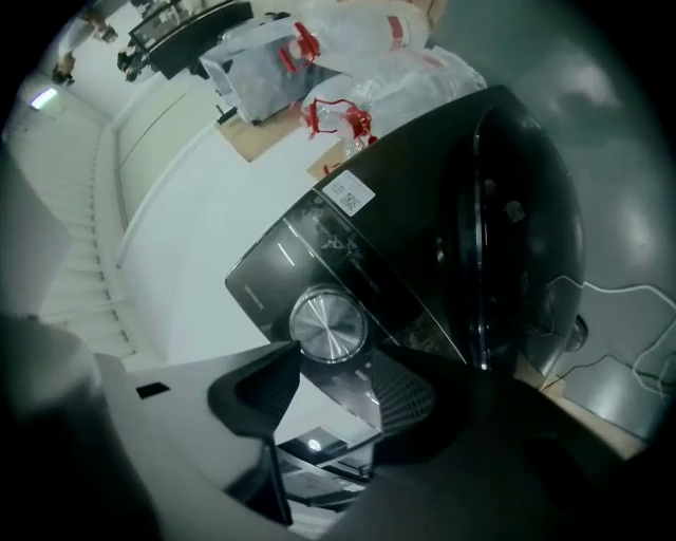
- What's the distance from my viewpoint to the dial at (330,324)?
a: 10.4 centimetres
b: 6.3 centimetres
- a
- Report the depth value at the point at (210,161).
a: 25.0 centimetres
b: 45.5 centimetres
c: 13.7 centimetres
d: 82.9 centimetres
- d
- I need to know which of the washing machine at (443,227) and the point at (227,222) is farther from the camera.
a: the washing machine at (443,227)
b: the point at (227,222)
- b
- Is the sticker at (345,194) more in the foreground than the point at (204,271)?
a: Yes
b: No
- a
